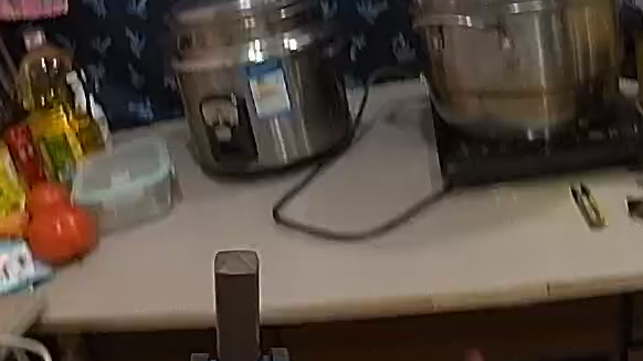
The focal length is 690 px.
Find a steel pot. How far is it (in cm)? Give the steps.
Pixel: (259, 51)
Edge pixels: (178, 83), (341, 66)
Size in the image = sqrt((341 - 178)^2 + (83 - 66)^2) = 164 px
Actual size ≈ 23.4 cm
Distance = focal length * actual size / size in the image = 690 * 23.4 / 164 = 98.5 cm
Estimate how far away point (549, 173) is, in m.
0.776
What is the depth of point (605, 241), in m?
0.640
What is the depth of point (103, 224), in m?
0.947
